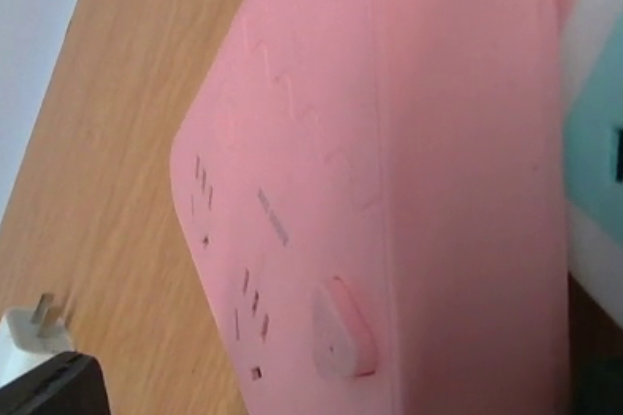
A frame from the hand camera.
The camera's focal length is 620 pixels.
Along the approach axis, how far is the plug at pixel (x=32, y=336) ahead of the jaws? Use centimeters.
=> About 14.7 cm, forward only.
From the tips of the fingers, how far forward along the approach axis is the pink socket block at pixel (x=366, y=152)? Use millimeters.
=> Around 7 mm forward.
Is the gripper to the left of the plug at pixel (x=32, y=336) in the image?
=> nope
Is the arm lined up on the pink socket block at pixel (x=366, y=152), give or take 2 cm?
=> nope
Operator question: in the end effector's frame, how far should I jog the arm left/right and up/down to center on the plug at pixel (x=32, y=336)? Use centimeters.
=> Go 14.3 cm left and 11.8 cm down.
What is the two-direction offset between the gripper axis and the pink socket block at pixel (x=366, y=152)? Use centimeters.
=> You'd move 0.3 cm right and 3.7 cm up.
